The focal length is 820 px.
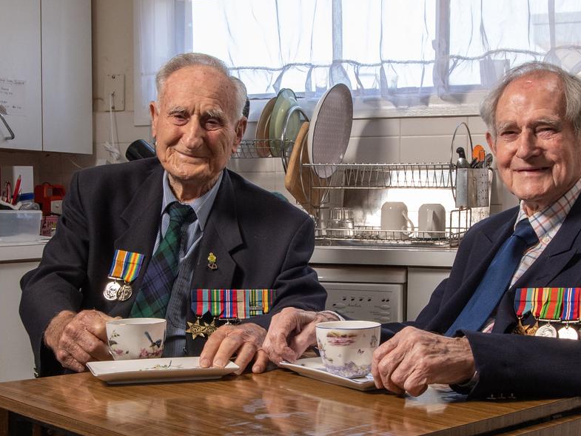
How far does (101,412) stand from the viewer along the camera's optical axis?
39.8 inches

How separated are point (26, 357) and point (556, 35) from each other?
2130mm

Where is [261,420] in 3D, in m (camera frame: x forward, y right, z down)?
(0.98, -0.03, 0.24)

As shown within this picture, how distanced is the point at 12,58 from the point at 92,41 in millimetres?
567

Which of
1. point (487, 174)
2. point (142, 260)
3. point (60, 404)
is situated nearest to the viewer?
point (60, 404)

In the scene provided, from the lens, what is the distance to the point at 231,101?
1799 millimetres

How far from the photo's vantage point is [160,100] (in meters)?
1.81

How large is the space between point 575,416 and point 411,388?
240mm

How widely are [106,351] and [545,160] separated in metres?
0.87

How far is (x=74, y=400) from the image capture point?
3.56 ft

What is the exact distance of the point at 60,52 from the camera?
3.43 metres

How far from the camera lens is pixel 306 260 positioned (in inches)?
69.1

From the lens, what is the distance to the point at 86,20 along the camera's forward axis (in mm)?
3597

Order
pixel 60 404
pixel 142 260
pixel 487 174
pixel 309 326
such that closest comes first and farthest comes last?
1. pixel 60 404
2. pixel 309 326
3. pixel 142 260
4. pixel 487 174

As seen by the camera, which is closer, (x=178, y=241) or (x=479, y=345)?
(x=479, y=345)

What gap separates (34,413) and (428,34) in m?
2.38

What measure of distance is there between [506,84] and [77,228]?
0.94 metres

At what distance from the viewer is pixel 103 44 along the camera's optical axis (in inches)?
145

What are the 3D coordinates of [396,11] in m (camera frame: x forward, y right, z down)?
(3.12, 0.40, -0.78)

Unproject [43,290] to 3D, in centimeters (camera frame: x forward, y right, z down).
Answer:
(162, -49, 14)

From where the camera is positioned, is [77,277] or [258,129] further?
[258,129]

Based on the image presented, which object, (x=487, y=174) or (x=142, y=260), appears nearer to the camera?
(x=142, y=260)

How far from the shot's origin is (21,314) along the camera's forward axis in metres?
1.62
